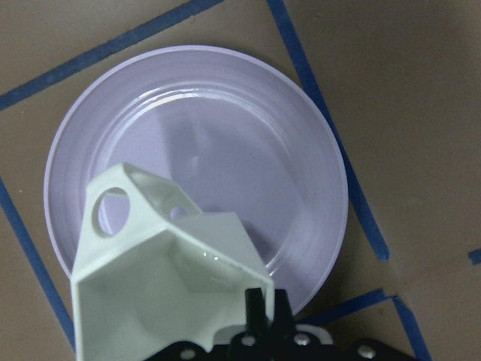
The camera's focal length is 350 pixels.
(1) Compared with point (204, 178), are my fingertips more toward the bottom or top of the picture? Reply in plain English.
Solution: The fingertips are closer to the bottom edge than point (204, 178).
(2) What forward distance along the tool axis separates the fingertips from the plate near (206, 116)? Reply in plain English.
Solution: The forward offset of the plate near (206, 116) from the gripper's fingertips along the approach axis is 93 mm.
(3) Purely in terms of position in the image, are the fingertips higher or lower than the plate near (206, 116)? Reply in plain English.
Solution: In the image, the fingertips appear lower than the plate near (206, 116).
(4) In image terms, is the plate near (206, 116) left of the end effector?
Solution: Yes
